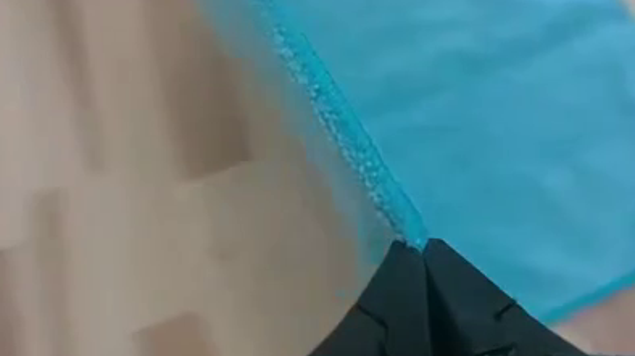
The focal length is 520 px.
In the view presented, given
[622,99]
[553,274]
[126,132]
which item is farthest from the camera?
[126,132]

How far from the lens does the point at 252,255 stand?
290 mm

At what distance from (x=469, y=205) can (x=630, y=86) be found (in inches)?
4.97

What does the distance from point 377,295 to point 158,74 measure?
0.30 m

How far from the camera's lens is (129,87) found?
34.2 cm

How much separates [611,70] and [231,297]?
260mm

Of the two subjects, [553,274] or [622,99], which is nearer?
[553,274]

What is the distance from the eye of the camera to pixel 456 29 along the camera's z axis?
0.33 m

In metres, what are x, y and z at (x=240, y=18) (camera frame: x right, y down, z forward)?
(-0.050, -0.107, 0.352)

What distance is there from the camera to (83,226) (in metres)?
0.31

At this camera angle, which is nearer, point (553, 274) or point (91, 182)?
point (553, 274)

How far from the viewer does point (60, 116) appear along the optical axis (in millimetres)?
340

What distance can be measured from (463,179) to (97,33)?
26.1 cm

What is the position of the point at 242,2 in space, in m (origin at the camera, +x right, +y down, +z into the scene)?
(-0.050, -0.119, 0.357)

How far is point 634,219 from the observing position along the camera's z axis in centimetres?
26.9

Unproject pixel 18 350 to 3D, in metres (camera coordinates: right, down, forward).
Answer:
(-0.157, 0.091, 0.288)

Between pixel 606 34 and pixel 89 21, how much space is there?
342mm

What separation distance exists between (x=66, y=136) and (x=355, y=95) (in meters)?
0.18

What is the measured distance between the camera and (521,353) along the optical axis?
59 mm

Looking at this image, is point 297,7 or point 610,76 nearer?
point 610,76

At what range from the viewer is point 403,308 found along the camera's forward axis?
7.5cm

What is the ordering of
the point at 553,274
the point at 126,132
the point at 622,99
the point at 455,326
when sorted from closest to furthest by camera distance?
the point at 455,326 → the point at 553,274 → the point at 622,99 → the point at 126,132

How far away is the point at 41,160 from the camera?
0.33 meters
